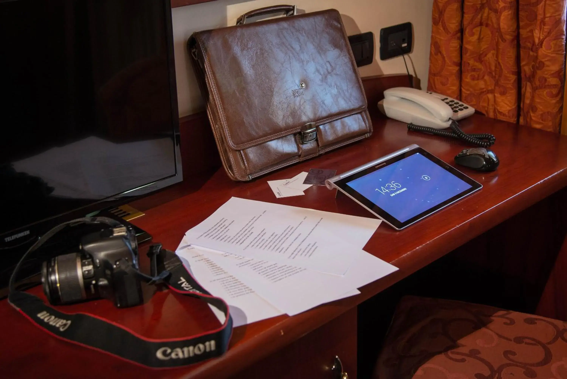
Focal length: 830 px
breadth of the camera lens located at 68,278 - 0.07 m
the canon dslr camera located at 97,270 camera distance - 1.16 m
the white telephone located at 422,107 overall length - 0.19 m
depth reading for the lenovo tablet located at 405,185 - 1.41 m
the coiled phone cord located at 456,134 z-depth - 1.62 m
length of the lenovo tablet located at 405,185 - 0.26 m
